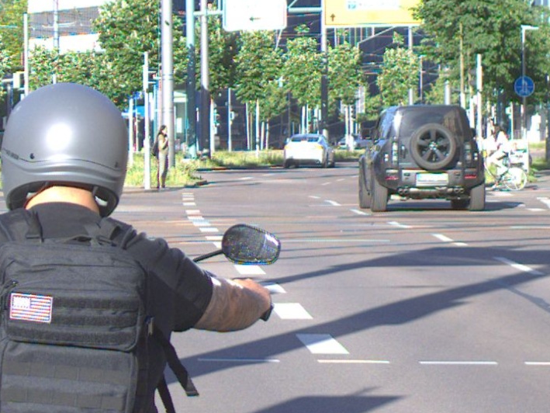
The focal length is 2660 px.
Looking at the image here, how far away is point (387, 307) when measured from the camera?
21.8 meters

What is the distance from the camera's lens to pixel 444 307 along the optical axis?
21845mm

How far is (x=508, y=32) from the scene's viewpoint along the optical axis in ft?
246

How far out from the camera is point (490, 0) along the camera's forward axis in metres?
74.5

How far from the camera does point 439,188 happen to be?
4665 cm

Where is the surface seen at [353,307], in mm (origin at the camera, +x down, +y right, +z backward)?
(820, 636, -21755)

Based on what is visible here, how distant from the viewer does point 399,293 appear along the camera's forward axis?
2367 cm

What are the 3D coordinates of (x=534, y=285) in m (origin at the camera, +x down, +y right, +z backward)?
(0.73, 2.43, -25.07)

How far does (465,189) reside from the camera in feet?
154

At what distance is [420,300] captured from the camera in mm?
22622

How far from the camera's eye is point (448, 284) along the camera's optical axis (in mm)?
24923

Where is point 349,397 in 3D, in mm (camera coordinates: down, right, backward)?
(1072, 421, -15063)
